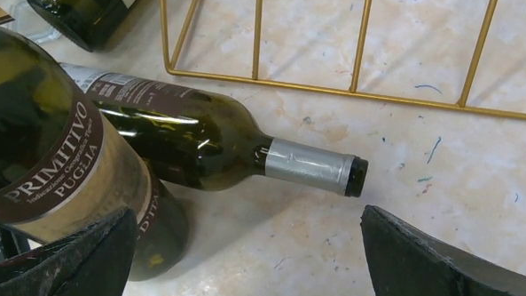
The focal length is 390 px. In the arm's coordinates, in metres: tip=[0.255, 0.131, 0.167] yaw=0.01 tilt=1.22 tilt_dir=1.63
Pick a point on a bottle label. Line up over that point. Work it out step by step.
Bottle label: at (35, 196)
Spot straight below the gripper: (283, 258)
Offset right in the image ≈ -0.089 m
Offset up in the image ≈ 0.010 m
Image right, in the arm's axes = (cos(yaw), sin(yaw)) = (cos(0.01), sin(0.01)) = (1.000, 0.010)
Image up, in the arm's axes = (-sin(yaw), cos(yaw)) = (-0.010, 1.000)
Move = offset right · image right + offset up · image up = -0.089 · (1.000, 0.010) + 0.010 · (-0.010, 1.000) = (-0.089, 0.009) m
Target = tip + move = (0.255, 0.131) + (-0.089, 0.009) = (0.166, 0.140) m
Distance to move = √((-0.089)² + 0.009²) = 0.089 m
Lined up before the move (within 0.02 m)? 0.089 ≥ 0.02, so no
